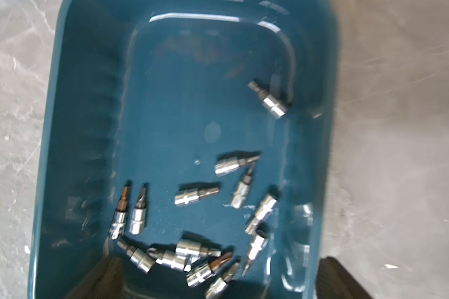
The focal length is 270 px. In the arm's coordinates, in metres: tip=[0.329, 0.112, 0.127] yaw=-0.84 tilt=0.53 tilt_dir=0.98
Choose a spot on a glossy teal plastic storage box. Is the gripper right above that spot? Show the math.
Glossy teal plastic storage box: pixel (183, 20)
Spot straight below the gripper: (238, 195)
Offset right in the image ≈ -0.045 m
Offset up in the image ≈ 0.129 m
Image right, in the arm's axes = (cos(yaw), sin(yaw)) = (cos(-0.84), sin(-0.84)) = (0.667, -0.745)
Image up, in the arm's axes = (-sin(yaw), cos(yaw)) = (0.745, 0.667)
Move = offset right × image right + offset up × image up = -0.045 × (0.667, -0.745) + 0.129 × (0.745, 0.667) = (0.066, 0.120) m
Target = tip + move = (0.329, 0.112) + (0.066, 0.120) = (0.395, 0.232) m
Distance to move = √(0.066² + 0.120²) = 0.137 m
Lined up (within 0.02 m)? 0.137 ≥ 0.02, so no
